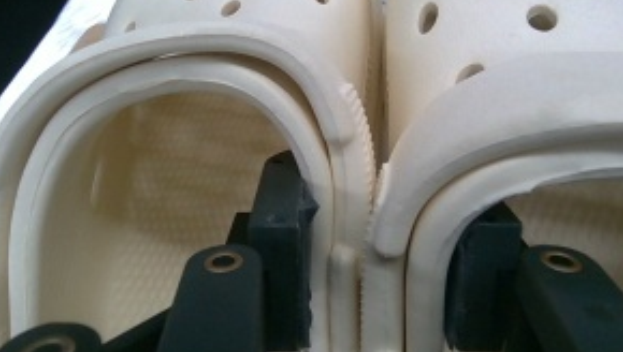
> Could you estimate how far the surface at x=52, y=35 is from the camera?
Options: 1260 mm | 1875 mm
1260 mm
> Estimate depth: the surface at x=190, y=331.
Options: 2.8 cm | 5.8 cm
5.8 cm
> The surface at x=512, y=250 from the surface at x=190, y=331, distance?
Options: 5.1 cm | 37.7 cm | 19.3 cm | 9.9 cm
5.1 cm
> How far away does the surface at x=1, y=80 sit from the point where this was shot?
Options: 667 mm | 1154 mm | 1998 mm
1154 mm
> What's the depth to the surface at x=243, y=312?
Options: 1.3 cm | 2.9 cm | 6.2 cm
6.2 cm
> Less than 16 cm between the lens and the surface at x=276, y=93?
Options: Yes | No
Yes
